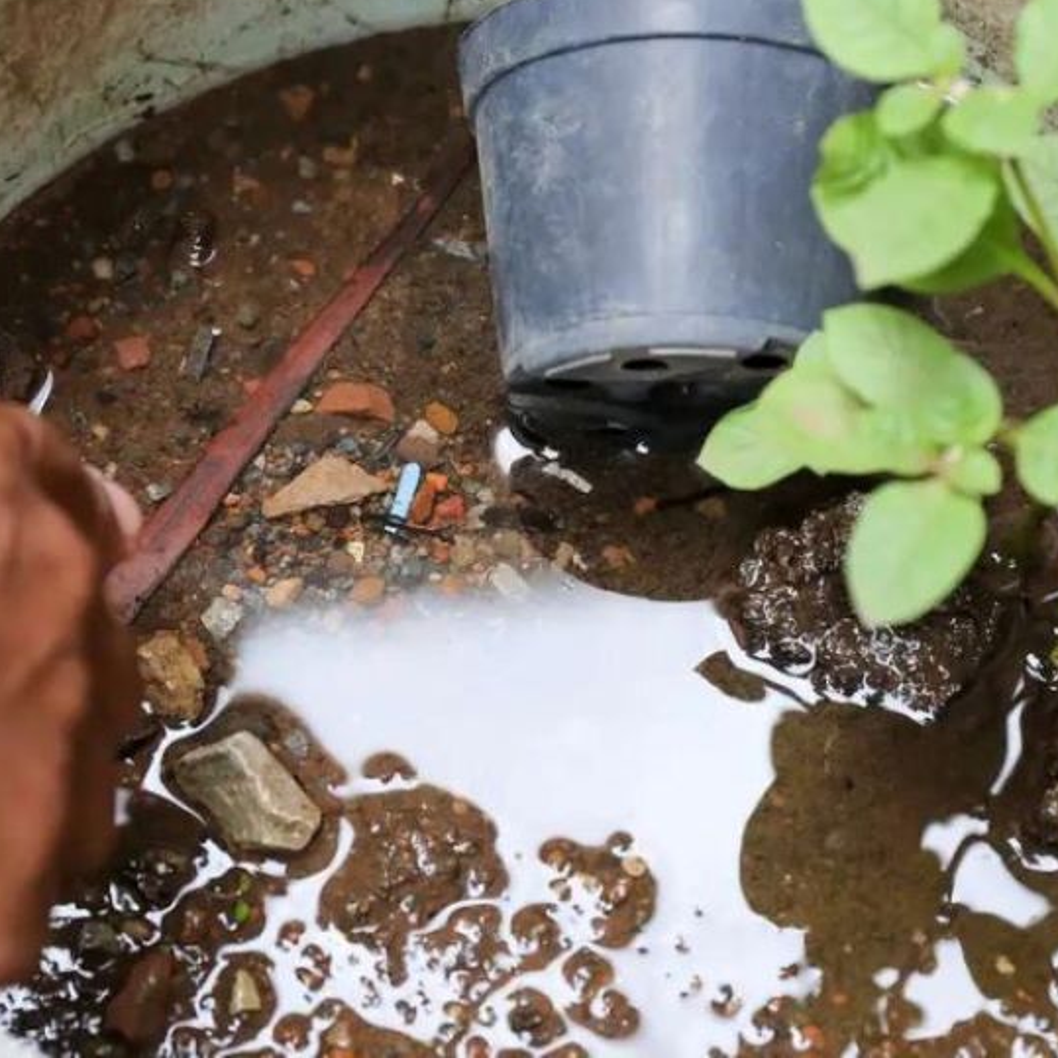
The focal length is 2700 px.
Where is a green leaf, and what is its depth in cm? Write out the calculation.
Pixel: (909, 218)
Edges: (839, 242), (996, 187)
Apparent size = √((996 - 839)² + (242 - 187)²) = 166 px
Actual size ≈ 3.0 cm
Depth = focal length · actual size / apparent size = 2700 · 3.0 / 166 = 48.8 cm
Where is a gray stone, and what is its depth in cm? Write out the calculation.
Pixel: (248, 795)
Edges: (187, 752), (311, 839)
Apparent size = √((311 - 187)² + (839 - 752)²) = 151 px
Actual size ≈ 3.3 cm
Depth = focal length · actual size / apparent size = 2700 · 3.3 / 151 = 59.0 cm
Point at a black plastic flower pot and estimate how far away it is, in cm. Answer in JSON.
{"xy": [654, 195], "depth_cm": 58.3}
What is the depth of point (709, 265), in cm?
57.8
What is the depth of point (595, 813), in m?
0.592
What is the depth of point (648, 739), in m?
0.601
